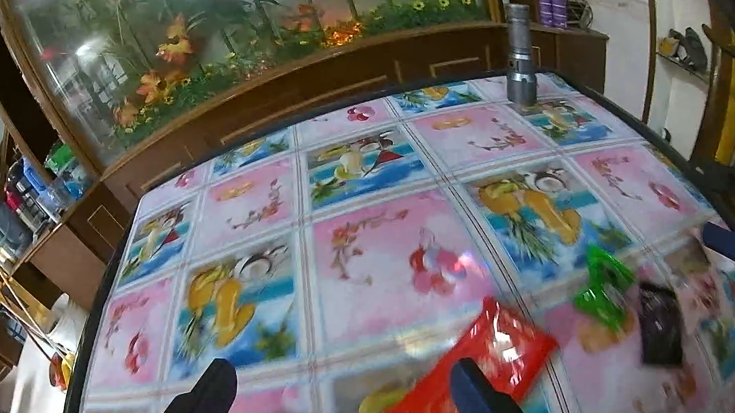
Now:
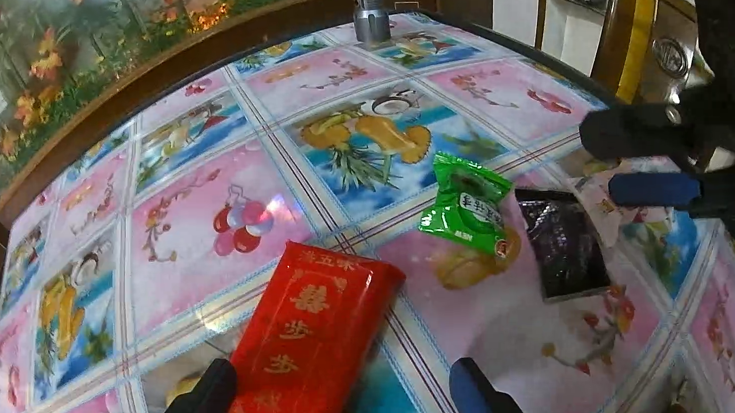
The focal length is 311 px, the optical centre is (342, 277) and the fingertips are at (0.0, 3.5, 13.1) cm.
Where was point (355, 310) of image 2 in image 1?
[532, 362]
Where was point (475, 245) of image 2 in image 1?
[608, 323]
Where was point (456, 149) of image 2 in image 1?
[597, 236]
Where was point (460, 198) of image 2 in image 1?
[604, 286]
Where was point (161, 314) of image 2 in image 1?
[355, 331]
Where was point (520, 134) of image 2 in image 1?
[642, 228]
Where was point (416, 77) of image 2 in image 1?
[565, 155]
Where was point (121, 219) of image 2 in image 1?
[298, 230]
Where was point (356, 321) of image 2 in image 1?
[531, 369]
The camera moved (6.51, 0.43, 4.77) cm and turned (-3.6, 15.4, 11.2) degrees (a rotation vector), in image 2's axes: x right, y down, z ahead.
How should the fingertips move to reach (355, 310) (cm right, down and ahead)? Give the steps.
Match in image 1: (532, 362)
Lens distortion: too large to triangulate
Estimated depth ≈ 12.2 cm
Right of the camera = (x − centre x) × depth ÷ focal length = (355 − 342) × 12.2 ÷ 311 = 0.5 cm
Down from the camera = (y − centre y) × depth ÷ focal length = (310 − 277) × 12.2 ÷ 311 = 1.3 cm
Offset = (right, down, depth) − fingertips = (0.5, 1.3, 12.2) − (0.0, 3.5, 13.1) = (0.5, -2.2, -0.9) cm
Between the fingers? no
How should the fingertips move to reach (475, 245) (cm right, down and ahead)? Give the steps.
Match in image 1: (608, 323)
Lens distortion: significant, but it mostly cancels in the depth
With the camera's turn undone = (608, 323) rotated by (3.6, -15.4, -11.2) degrees = (489, 261)
Shift in y = 261 − 245 = 16 px
Pixels from centre = 261 − 277 = -16 px
Depth = (focal length × move down − pixels from centre × move ahead) ÷ shift = (311 × 0.43 − (-16) × 4.77) ÷ 16 = (133.73 − (-76.32)) ÷ 16 = 210.05 ÷ 16 = 13.1 cm
Right of the camera ≈ 6.0 cm
Down from the camera ≈ -1.4 cm
Offset = (right, down, depth) − fingertips = (6.0, -1.4, 13.1) − (0.0, 3.5, 13.1) = (6.0, -4.9, 0.0) cm
Between the fingers? no
